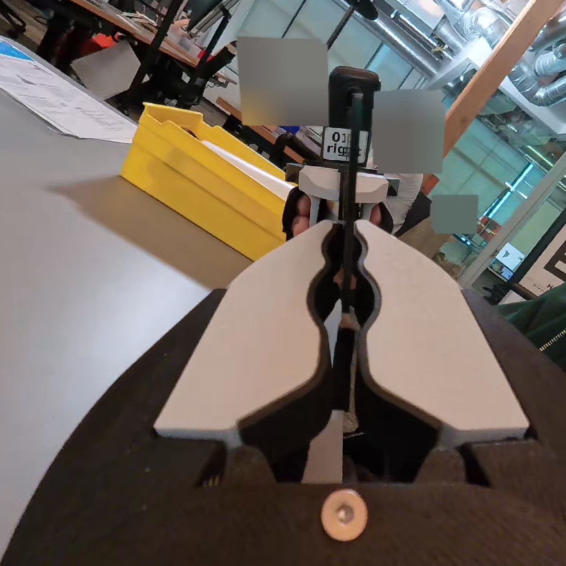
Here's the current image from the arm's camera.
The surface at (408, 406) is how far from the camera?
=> The surface at (408, 406) sits 6.6 cm from the camera.
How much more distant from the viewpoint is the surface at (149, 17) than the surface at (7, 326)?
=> The distance from the camera to the surface at (149, 17) minus the distance to the surface at (7, 326) comes out to 318.3 cm.
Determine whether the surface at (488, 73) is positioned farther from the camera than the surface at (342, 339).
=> Yes.
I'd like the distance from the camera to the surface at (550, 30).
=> In this image, the depth of the surface at (550, 30) is roughly 234.4 cm.
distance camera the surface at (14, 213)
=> In camera coordinates, the surface at (14, 213) has a depth of 36.6 cm.
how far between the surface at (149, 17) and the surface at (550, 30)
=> The distance of the surface at (149, 17) from the surface at (550, 30) is about 328.9 cm.
